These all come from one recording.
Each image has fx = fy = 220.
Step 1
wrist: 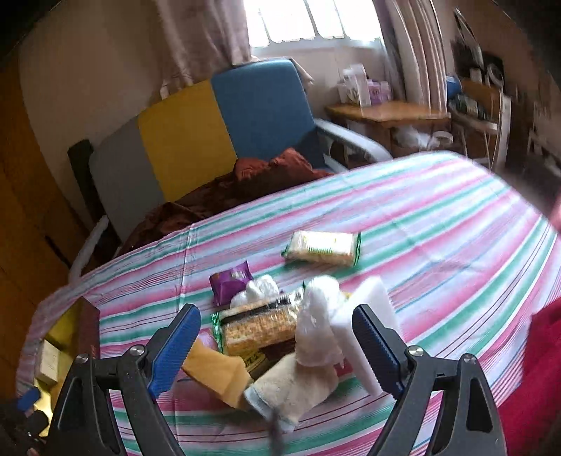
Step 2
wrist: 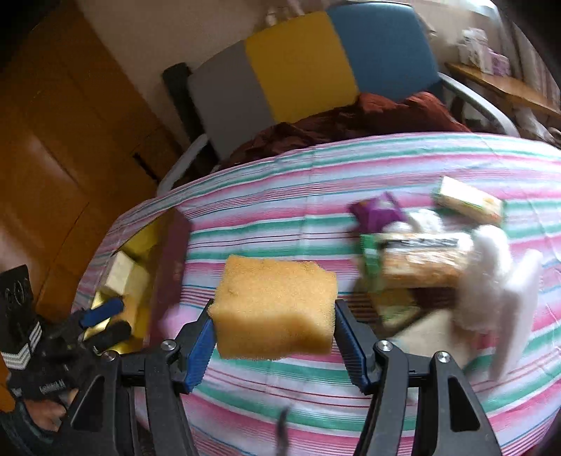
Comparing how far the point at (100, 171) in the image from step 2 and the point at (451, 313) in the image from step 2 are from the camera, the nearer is the point at (451, 313) in the image from step 2.
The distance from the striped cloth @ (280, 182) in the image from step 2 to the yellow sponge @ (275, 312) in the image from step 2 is 29.5 centimetres.
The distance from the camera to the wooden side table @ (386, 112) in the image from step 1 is 76.0 centimetres.
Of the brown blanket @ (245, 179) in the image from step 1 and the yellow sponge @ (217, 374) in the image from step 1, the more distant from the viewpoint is the brown blanket.
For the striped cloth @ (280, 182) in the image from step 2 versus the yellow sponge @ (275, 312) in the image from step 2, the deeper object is the striped cloth.
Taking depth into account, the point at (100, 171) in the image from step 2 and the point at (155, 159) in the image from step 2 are 42.4 centimetres apart.
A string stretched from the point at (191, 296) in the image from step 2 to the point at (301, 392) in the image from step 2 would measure 20.3 centimetres.
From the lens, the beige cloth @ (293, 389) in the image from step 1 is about 14.8 centimetres away.
